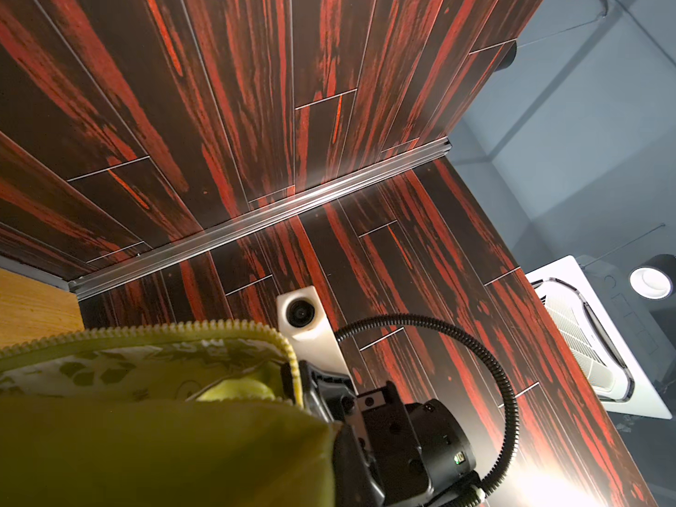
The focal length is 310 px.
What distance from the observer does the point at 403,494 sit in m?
0.16

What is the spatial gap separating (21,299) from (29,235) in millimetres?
92

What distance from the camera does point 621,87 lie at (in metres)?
2.11

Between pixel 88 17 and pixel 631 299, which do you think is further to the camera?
pixel 631 299

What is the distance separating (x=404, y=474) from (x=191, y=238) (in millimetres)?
658

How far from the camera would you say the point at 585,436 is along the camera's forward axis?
665 millimetres

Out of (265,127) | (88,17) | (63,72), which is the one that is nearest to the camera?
(88,17)

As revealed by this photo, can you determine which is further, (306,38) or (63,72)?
(306,38)

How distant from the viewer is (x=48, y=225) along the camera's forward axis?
47.4cm

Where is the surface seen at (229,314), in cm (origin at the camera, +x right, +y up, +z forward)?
(-23.9, -12.7, 67.3)

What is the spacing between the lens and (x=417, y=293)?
2.400 ft

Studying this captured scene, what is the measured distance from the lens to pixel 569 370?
707 millimetres

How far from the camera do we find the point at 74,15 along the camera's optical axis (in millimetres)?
278

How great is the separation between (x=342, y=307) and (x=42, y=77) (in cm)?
57.2

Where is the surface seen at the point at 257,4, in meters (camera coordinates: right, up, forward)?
(-0.087, 0.248, 0.343)

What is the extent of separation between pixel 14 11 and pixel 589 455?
1.06 metres

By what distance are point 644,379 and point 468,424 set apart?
1.71 meters

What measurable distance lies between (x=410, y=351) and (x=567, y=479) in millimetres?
391

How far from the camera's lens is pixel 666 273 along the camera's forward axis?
4.695 feet

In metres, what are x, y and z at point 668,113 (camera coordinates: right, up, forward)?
(1.955, 0.778, 1.950)

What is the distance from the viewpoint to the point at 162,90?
373 millimetres

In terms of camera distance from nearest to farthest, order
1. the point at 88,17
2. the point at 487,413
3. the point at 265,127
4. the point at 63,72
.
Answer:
1. the point at 88,17
2. the point at 63,72
3. the point at 265,127
4. the point at 487,413

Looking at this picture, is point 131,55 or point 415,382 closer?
point 131,55
